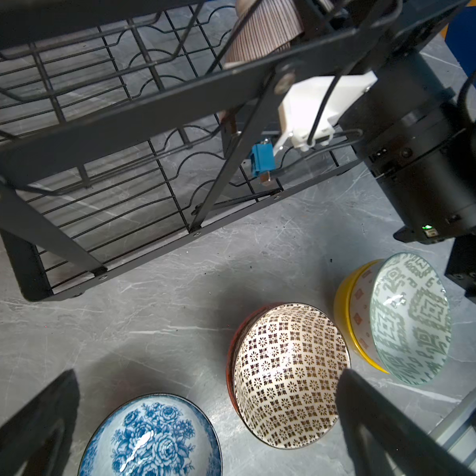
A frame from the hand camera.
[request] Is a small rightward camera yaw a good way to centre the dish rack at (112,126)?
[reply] no
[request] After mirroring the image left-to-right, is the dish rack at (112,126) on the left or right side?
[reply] right
